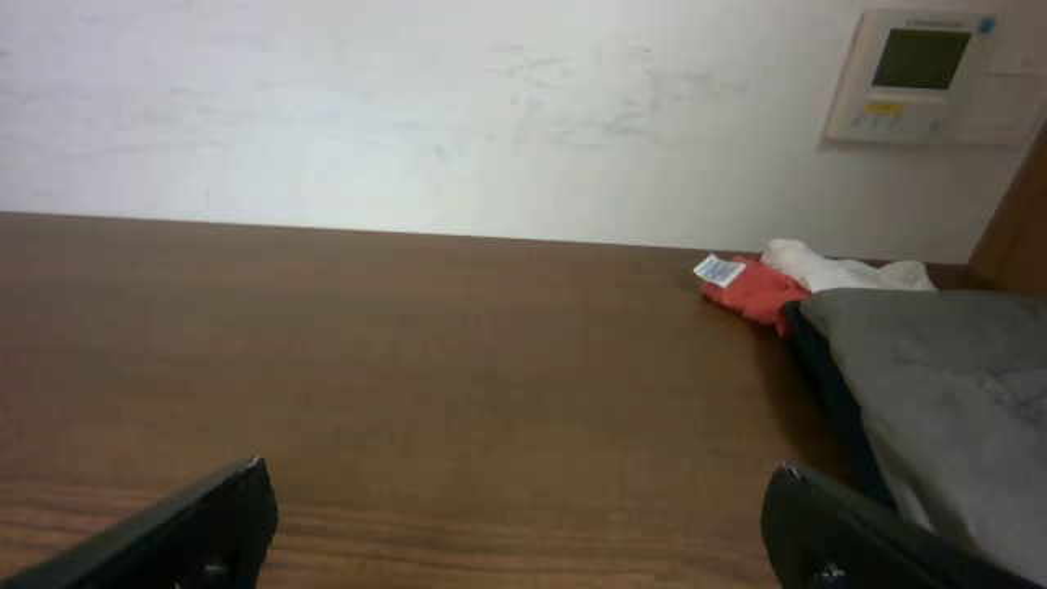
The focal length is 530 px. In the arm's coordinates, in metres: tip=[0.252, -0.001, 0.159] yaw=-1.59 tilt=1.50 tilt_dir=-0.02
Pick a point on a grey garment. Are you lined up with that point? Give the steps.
Grey garment: pixel (939, 352)
Spot straight below the gripper: below the image
Gap right in the image ~ 0.299 m
Gap up in the image ~ 0.237 m
Image right, in the arm's axes = (cos(yaw), sin(yaw)) = (cos(-1.59), sin(-1.59)) = (-0.019, -1.000)
Image up, in the arm's axes = (-sin(yaw), cos(yaw)) = (1.000, -0.019)
Move = gap right * image right + gap up * image up = 0.299 * (-0.019, -1.000) + 0.237 * (1.000, -0.019) = (0.231, -0.304) m
Goal = tip + move = (0.252, -0.001) + (0.231, -0.304) = (0.483, -0.305) m
Length of the move = sqrt(0.231**2 + (-0.304)**2) = 0.382 m
Lined up (within 0.02 m)? 0.382 >= 0.02, so no
